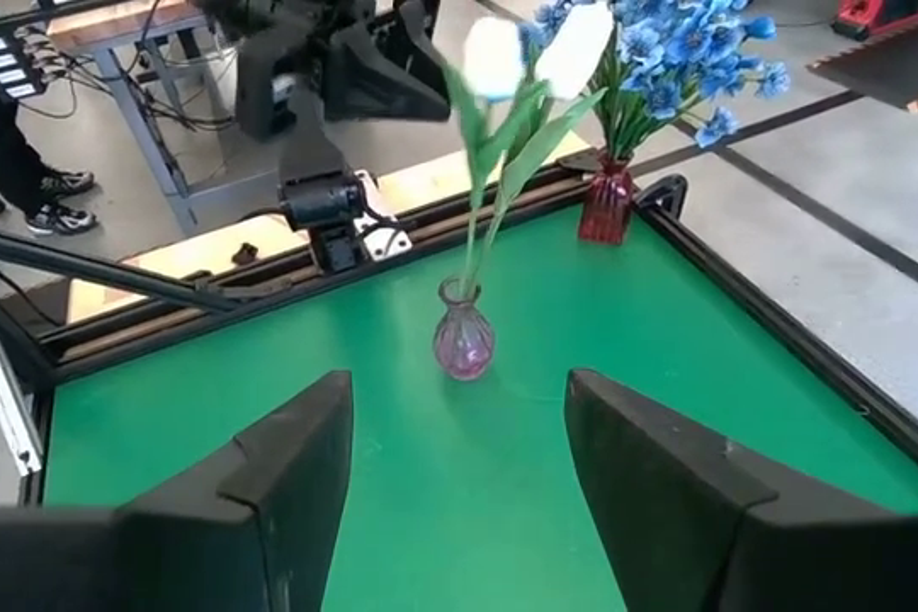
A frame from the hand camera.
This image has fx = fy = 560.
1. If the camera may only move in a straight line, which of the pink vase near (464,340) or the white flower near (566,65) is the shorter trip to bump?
the white flower
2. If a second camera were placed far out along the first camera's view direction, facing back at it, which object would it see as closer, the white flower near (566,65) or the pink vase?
the pink vase
